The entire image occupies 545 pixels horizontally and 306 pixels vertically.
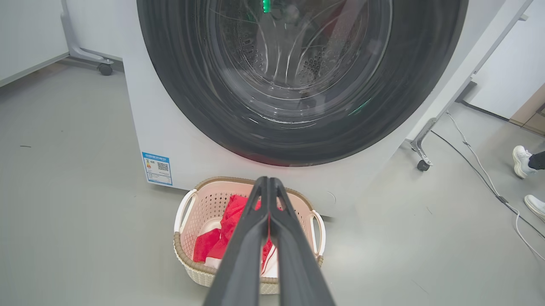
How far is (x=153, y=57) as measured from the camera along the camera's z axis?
337mm

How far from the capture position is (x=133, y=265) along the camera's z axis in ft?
1.327

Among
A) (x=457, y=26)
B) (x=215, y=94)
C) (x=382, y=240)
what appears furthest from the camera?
(x=382, y=240)

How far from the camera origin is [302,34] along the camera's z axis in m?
0.349

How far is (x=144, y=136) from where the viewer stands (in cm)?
47.6

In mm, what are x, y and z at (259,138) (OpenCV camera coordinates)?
(-29, -52, 420)

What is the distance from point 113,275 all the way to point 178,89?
372mm

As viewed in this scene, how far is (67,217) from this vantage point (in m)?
0.409

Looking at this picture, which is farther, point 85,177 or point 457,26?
point 85,177

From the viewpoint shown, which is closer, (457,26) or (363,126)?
(457,26)

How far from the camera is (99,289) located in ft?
1.175

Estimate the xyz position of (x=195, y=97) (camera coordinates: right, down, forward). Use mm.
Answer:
(-142, -121, 377)

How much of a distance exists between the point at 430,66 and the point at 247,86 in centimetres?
30.6

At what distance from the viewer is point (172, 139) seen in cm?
47.3

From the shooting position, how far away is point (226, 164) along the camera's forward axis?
19.82 inches

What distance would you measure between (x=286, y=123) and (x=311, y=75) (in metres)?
0.102

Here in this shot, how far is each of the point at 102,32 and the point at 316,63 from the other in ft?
3.321

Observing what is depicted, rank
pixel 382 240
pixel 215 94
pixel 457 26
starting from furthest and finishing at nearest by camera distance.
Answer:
pixel 382 240, pixel 215 94, pixel 457 26

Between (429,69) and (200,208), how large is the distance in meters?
0.500

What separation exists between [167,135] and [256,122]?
215 mm

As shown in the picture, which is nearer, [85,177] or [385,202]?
[85,177]

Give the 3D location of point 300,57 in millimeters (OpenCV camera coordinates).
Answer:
(49, -193, 372)

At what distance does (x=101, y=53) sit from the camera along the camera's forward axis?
2.954 ft
